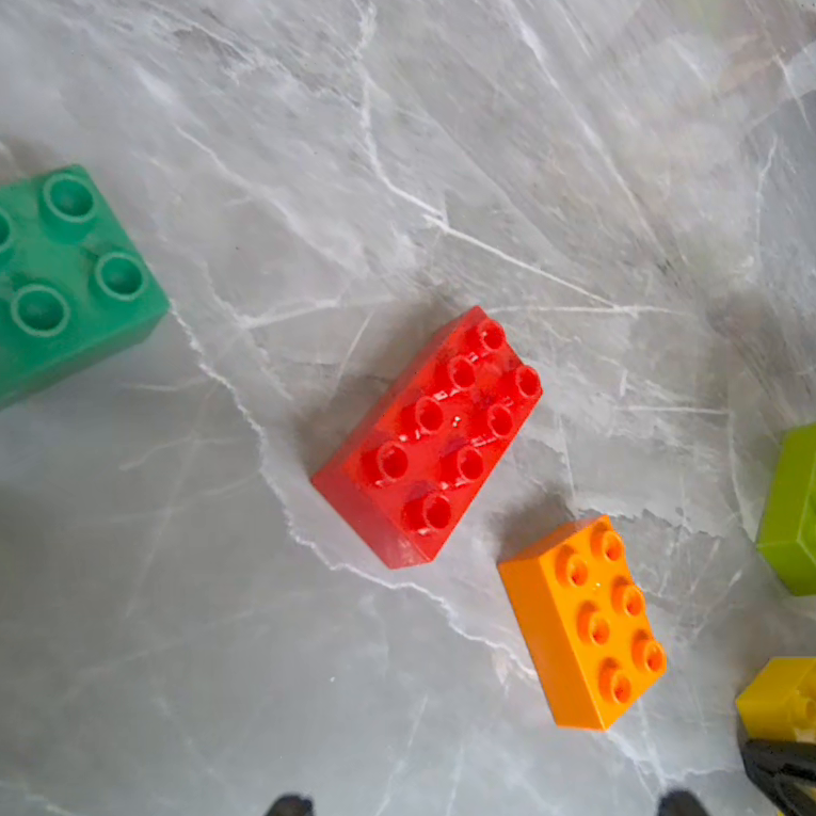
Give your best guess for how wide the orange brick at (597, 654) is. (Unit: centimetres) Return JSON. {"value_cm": 3.7}
